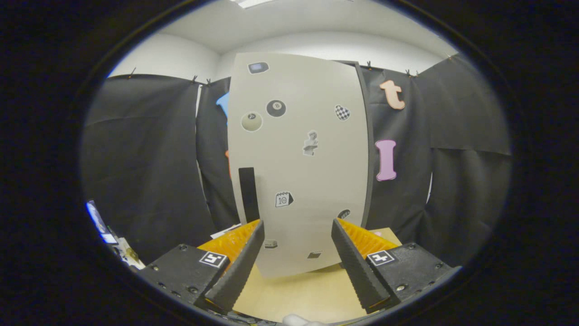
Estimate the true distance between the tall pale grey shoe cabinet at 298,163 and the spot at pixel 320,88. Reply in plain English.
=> Around 22.8 centimeters, point to point.
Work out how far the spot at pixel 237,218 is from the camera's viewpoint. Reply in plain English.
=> 104.6 centimeters or so.
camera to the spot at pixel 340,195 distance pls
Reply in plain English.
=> About 37.2 centimeters from the camera.
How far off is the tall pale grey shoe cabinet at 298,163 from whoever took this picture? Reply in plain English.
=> The tall pale grey shoe cabinet at 298,163 sits about 33.0 centimeters away.
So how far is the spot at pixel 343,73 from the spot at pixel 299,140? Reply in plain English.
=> About 28.1 centimeters, straight-line.
